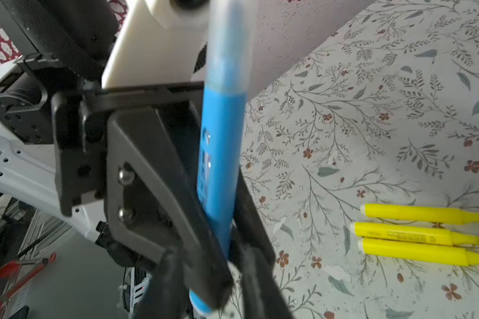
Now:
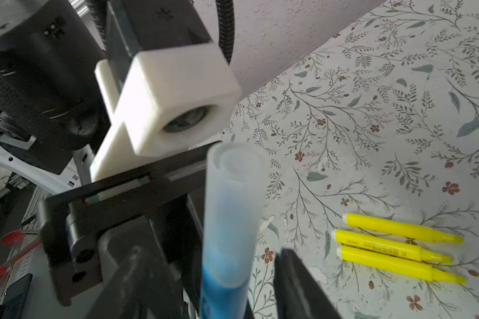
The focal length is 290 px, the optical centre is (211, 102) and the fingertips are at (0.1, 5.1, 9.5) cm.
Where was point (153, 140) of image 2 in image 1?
[166, 0]
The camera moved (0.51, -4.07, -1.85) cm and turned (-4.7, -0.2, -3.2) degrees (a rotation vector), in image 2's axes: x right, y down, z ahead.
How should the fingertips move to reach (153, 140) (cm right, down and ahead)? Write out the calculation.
Same point in image 1: (166, 0)
Lens distortion: small
Without the rotation = (166, 0) rotated by (4.7, 0.2, 3.2) degrees = (172, -30)
Disparity in y = -30 - 140 = -170 px
Pixels from centre = -30 - 102 = -132 px
Depth = (focal length * move down - pixels from centre * move ahead) / disparity = (290 * (-4.07) - (-132) * (-1.85)) / (-170) = (-1180.3 - 244.2) / (-170) = -1424.5 / (-170) = 8.4 cm
Right of the camera = (x - centre x) * depth / focal length = (153 - 211) * 8.4 / 290 = -1.7 cm
Down from the camera = (y - centre y) * depth / focal length = (140 - 102) * 8.4 / 290 = 1.1 cm
From the fingertips = (right, down, depth) - fingertips = (-1.7, 1.1, 8.4) - (0.1, 5.1, 9.5) = (-1.8, -4.0, -1.1) cm
Between the fingers? no
